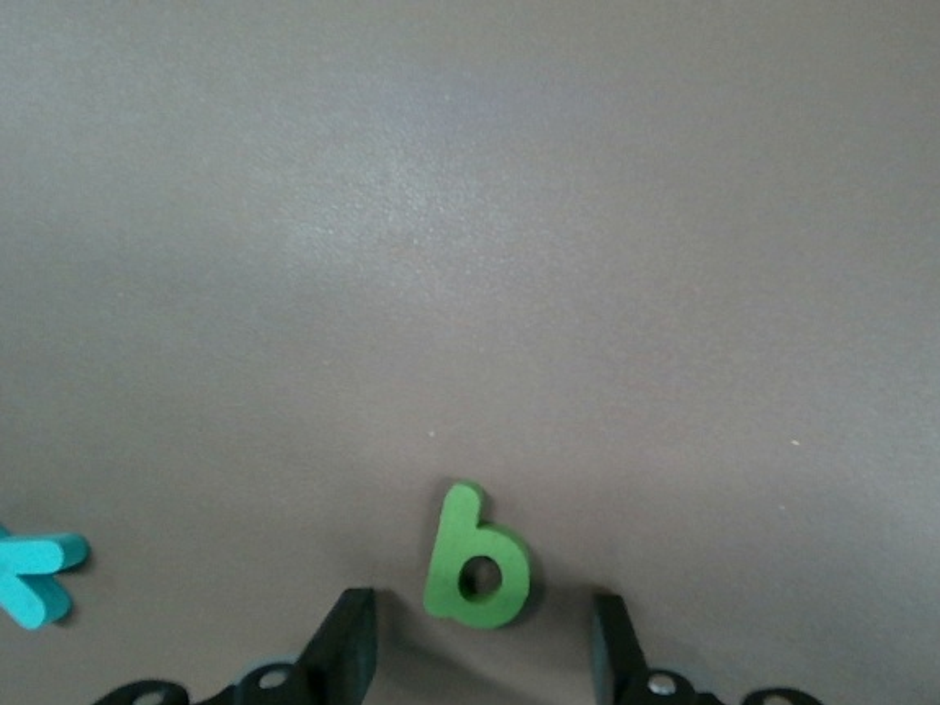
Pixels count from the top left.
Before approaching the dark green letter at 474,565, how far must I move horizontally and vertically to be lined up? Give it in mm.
left: 2; up: 18
